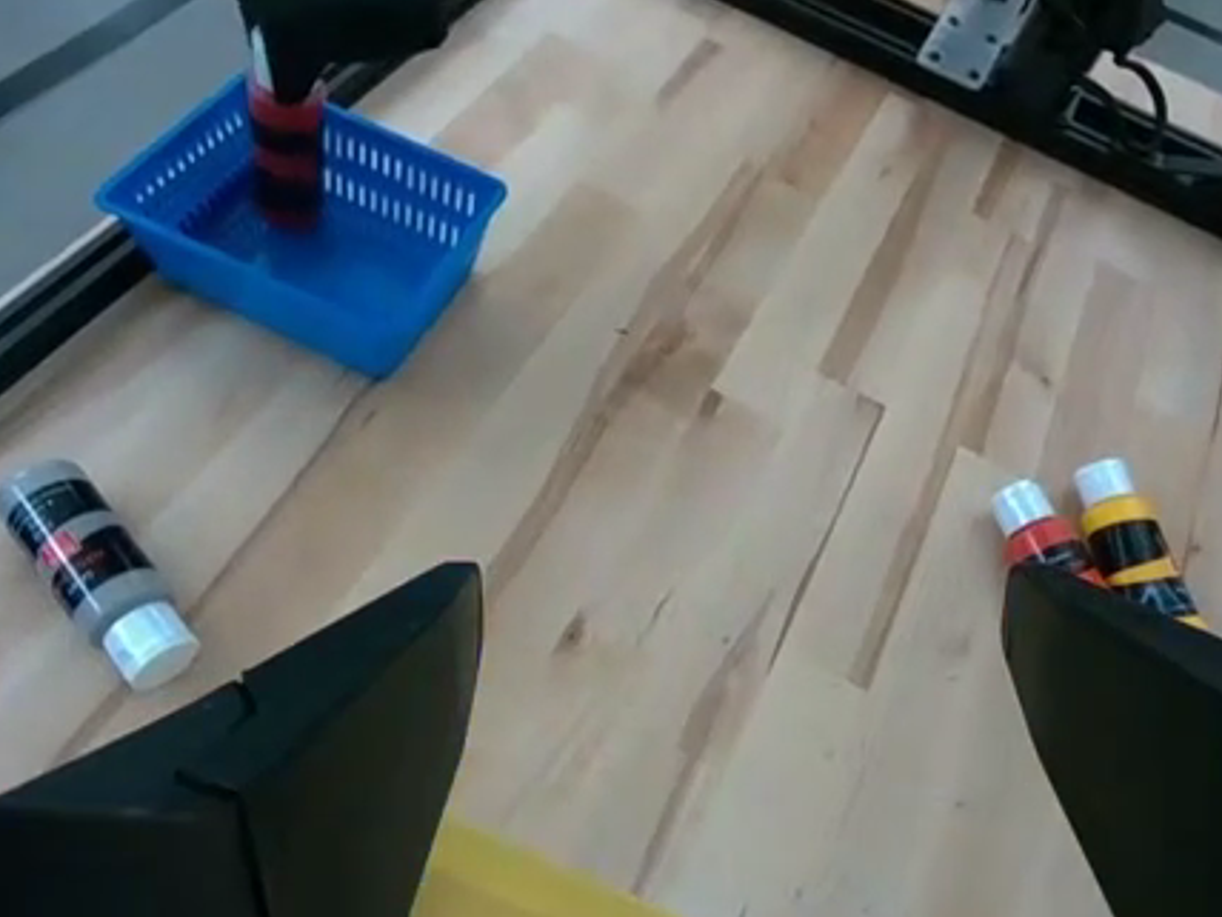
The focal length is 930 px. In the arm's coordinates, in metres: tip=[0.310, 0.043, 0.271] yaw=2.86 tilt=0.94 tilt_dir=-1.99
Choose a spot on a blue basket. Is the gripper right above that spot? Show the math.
Blue basket: at (352, 284)
Spot straight below the gripper: (554, 899)
Offset right in the image ≈ -0.124 m
Offset up in the image ≈ 0.284 m
Image right, in the arm's axes = (cos(yaw), sin(yaw)) = (cos(2.86), sin(2.86)) = (-0.961, 0.278)
Image up, in the arm's axes = (-sin(yaw), cos(yaw)) = (-0.278, -0.961)
Move = offset right × image right + offset up × image up = -0.124 × (-0.961, 0.278) + 0.284 × (-0.278, -0.961) = (0.040, -0.307) m
Goal = tip + move = (0.310, 0.043) + (0.040, -0.307) = (0.350, -0.264) m
Length of the move = √(0.040² + (-0.307)²) = 0.310 m
Lined up (within 0.02 m)? 0.310 ≥ 0.02, so no
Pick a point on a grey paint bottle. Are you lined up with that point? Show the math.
Grey paint bottle: at (61, 518)
Spot straight below the gripper: (554, 899)
Offset right in the image ≈ -0.202 m
Offset up in the image ≈ 0.124 m
Image right, in the arm's axes = (cos(yaw), sin(yaw)) = (cos(2.86), sin(2.86)) = (-0.961, 0.278)
Image up, in the arm's axes = (-sin(yaw), cos(yaw)) = (-0.278, -0.961)
Move = offset right × image right + offset up × image up = -0.202 × (-0.961, 0.278) + 0.124 × (-0.278, -0.961) = (0.160, -0.175) m
Goal = tip + move = (0.310, 0.043) + (0.160, -0.175) = (0.470, -0.132) m
Length of the move = √(0.160² + (-0.175)²) = 0.237 m
Lined up (within 0.02 m)? 0.237 ≥ 0.02, so no
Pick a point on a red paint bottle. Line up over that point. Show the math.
Red paint bottle: at (1043, 541)
Spot straight below the gripper: (554, 899)
Offset right in the image ≈ 0.220 m
Offset up in the image ≈ 0.156 m
Image right, in the arm's axes = (cos(yaw), sin(yaw)) = (cos(2.86), sin(2.86)) = (-0.961, 0.278)
Image up, in the arm's axes = (-sin(yaw), cos(yaw)) = (-0.278, -0.961)
Move = offset right × image right + offset up × image up = 0.220 × (-0.961, 0.278) + 0.156 × (-0.278, -0.961) = (-0.255, -0.089) m
Goal = tip + move = (0.310, 0.043) + (-0.255, -0.089) = (0.055, -0.046) m
Length of the move = √((-0.255)² + (-0.089)²) = 0.270 m
Lined up before moving (within 0.02 m)? 0.270 ≥ 0.02, so no
